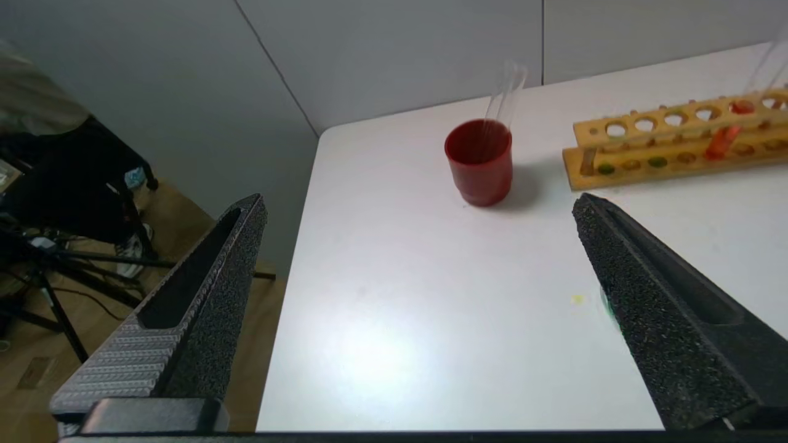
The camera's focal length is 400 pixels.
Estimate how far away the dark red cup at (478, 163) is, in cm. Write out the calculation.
Physical span ≈ 11.1 cm
Edge pixels: (478, 119), (478, 205)
Apparent span = 205 − 119 = 86 px
Distance = focal length × physical span ÷ apparent span = 400 × 11.1 ÷ 86 = 51.6 cm
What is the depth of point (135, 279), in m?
1.771
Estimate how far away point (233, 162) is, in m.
0.850
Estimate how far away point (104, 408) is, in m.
0.062
